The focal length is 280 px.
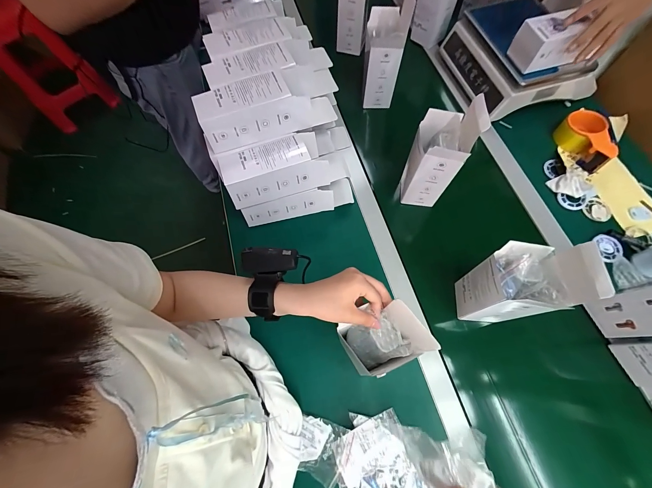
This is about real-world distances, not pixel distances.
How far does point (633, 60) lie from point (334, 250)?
2.548 ft

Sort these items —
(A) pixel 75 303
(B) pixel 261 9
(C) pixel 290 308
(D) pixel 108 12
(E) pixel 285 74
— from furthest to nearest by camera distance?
(B) pixel 261 9 → (D) pixel 108 12 → (E) pixel 285 74 → (C) pixel 290 308 → (A) pixel 75 303

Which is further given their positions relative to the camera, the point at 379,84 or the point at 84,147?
the point at 84,147

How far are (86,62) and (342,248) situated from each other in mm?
1888

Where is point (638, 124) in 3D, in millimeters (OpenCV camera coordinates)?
(721, -277, 648)

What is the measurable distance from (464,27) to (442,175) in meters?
0.47

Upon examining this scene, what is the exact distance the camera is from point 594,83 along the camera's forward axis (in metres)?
0.71

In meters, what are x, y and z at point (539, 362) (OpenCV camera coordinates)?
(0.510, 0.285, 0.671)

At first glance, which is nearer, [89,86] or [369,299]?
[369,299]

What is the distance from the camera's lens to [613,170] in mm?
622

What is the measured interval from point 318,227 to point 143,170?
166.1 centimetres

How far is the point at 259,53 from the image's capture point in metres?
0.52

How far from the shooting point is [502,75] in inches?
25.27

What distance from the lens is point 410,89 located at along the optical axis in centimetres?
91.5

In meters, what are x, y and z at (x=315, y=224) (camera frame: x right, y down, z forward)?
(-0.025, -0.043, 0.629)

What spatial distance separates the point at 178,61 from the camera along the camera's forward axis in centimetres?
72.1

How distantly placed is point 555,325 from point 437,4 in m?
0.82

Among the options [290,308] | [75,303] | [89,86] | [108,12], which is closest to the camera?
[75,303]

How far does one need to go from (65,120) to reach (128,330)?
205.4 cm

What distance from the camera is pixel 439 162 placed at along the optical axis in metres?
0.50

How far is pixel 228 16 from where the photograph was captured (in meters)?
0.67

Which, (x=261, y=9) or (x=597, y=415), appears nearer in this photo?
(x=597, y=415)

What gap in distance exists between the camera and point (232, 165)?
51.5 centimetres
